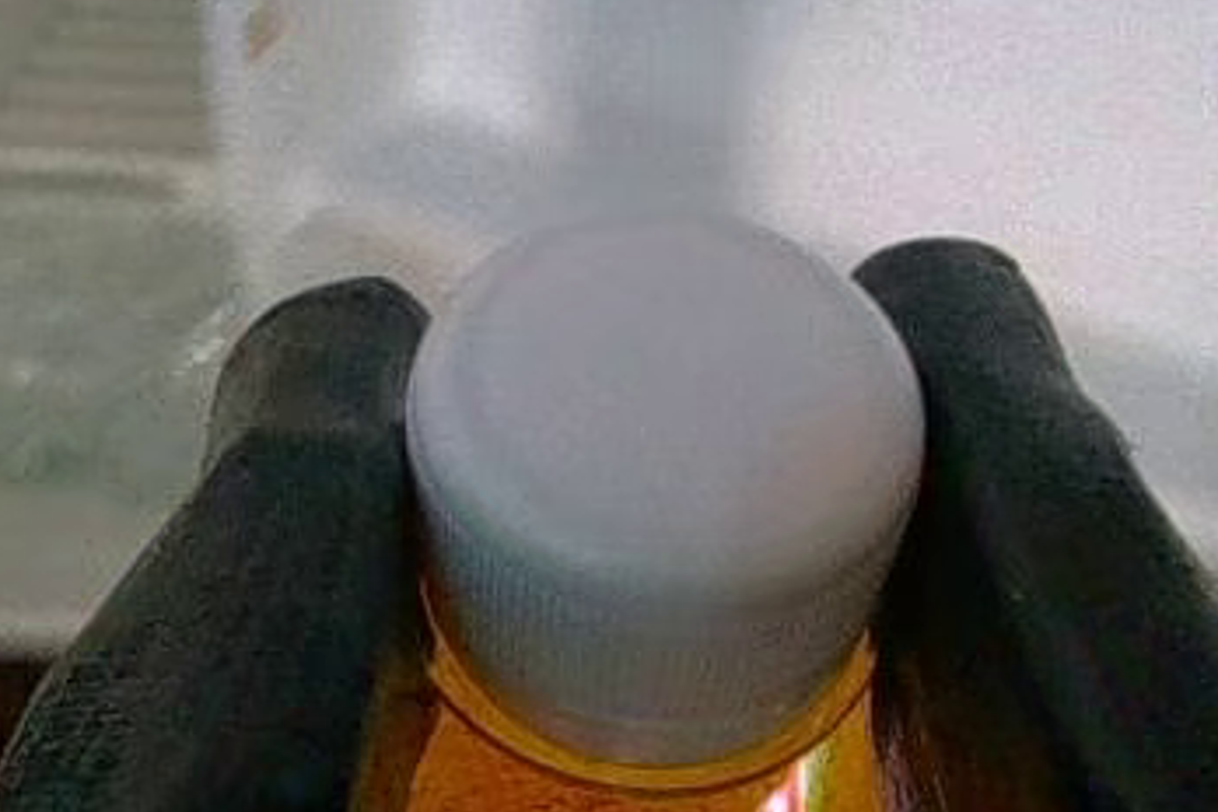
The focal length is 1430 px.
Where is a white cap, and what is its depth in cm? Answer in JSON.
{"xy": [663, 418], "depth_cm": 7.4}
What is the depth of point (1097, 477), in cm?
7.0
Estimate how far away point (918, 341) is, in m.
0.082
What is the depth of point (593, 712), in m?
0.077
